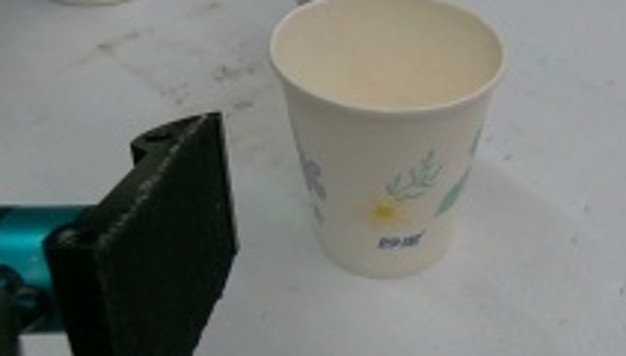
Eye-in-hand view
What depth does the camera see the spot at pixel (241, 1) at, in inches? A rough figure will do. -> 16 inches.
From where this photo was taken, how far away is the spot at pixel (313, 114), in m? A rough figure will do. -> 0.19 metres.
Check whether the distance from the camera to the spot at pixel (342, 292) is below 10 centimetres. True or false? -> False.
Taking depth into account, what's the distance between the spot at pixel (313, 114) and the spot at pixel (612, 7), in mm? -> 274 millimetres.
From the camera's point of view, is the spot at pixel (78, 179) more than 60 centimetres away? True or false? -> False.
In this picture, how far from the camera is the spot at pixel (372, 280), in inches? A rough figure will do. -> 9 inches.
